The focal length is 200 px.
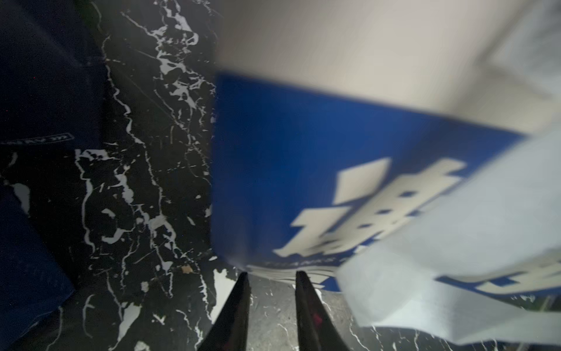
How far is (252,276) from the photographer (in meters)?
0.183

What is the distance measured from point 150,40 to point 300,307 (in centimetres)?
29.2

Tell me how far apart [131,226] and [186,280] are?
6.5cm

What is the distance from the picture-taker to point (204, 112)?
222 mm

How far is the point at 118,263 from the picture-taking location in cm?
16.0

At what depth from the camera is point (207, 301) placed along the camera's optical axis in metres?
0.168

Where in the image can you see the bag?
(288,169)

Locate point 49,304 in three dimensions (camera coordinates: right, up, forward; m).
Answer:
(-0.158, -0.088, 0.137)

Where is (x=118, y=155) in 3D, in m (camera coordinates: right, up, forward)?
(-0.146, 0.014, 0.183)

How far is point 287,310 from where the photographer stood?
184 mm

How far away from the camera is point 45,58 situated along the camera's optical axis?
130mm

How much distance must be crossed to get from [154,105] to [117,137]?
0.152 feet

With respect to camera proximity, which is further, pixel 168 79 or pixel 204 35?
pixel 204 35

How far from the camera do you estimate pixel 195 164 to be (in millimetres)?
200

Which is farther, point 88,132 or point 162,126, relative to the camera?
point 162,126

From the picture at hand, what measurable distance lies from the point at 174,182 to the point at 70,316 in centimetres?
11.3

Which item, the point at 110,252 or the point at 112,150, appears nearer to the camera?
the point at 110,252

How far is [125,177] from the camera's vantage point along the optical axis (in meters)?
0.179
